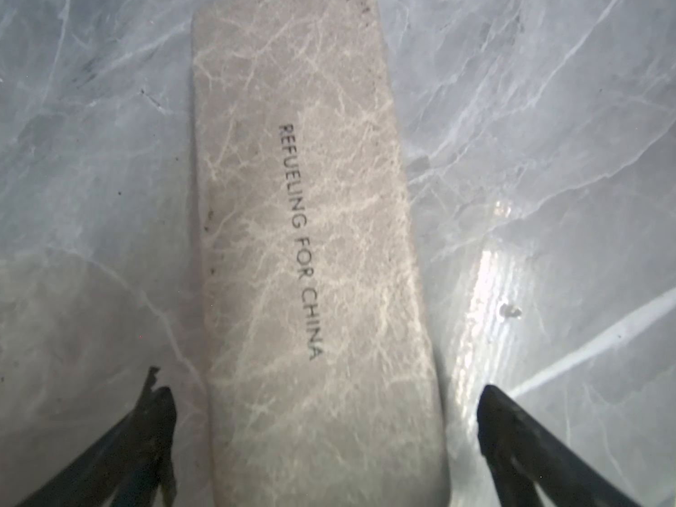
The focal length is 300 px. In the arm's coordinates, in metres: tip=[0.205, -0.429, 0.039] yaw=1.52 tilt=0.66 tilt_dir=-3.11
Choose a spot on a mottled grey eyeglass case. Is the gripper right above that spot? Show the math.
Mottled grey eyeglass case: pixel (327, 419)
Where the gripper would land: (329, 402)
Offset right in the picture ≈ 0.000 m
Offset up in the picture ≈ -0.001 m
Picture right, in the arm's axes = (cos(yaw), sin(yaw)) = (cos(1.52), sin(1.52)) = (0.051, 0.999)
Picture up, in the arm's axes = (-sin(yaw), cos(yaw)) = (-0.999, 0.051)
Move = offset right * picture right + offset up * picture up = 0.000 * (0.051, 0.999) + (-0.001) * (-0.999, 0.051) = (0.001, 0.000) m
Target = tip + move = (0.205, -0.429) + (0.001, 0.000) = (0.206, -0.429) m
Length of the move = sqrt(0.001^2 + 0.000^2) = 0.001 m
Lined up (within 0.02 m)? 0.001 < 0.02, so yes
